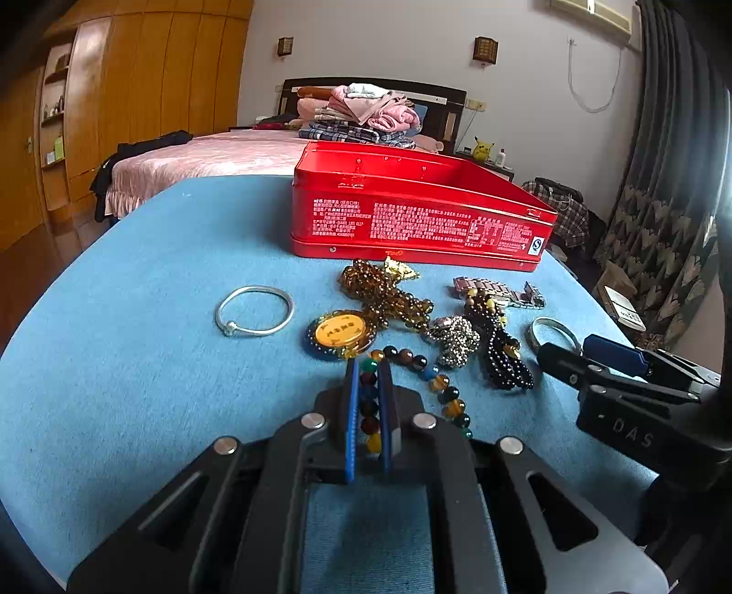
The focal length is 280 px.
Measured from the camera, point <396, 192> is 19.0 cm away.
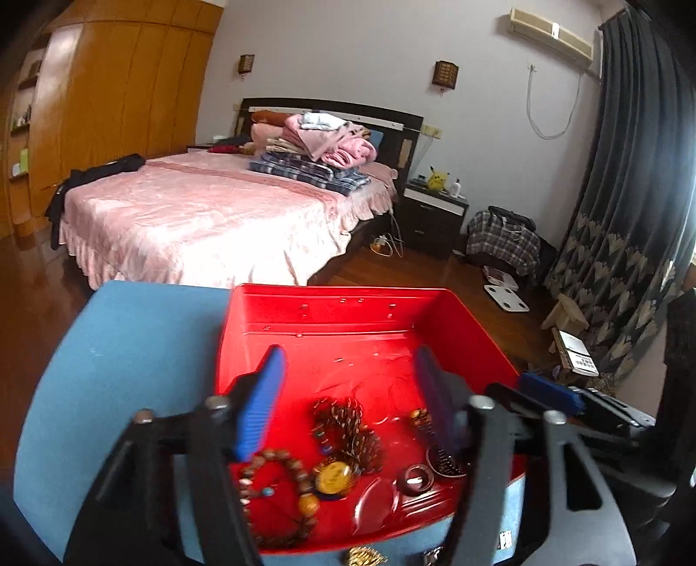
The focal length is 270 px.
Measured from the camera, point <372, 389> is 25.3 cm away.
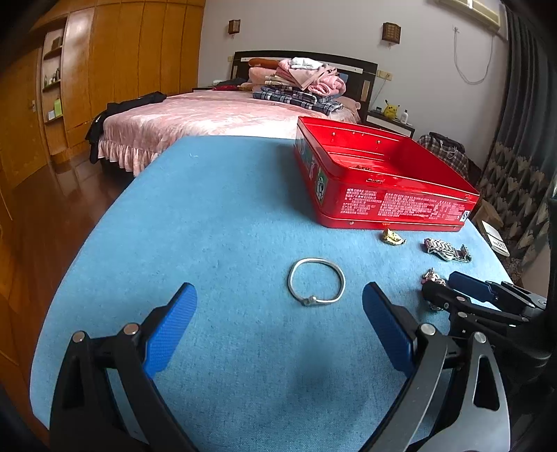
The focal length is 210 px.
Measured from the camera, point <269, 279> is 16.2 cm away.
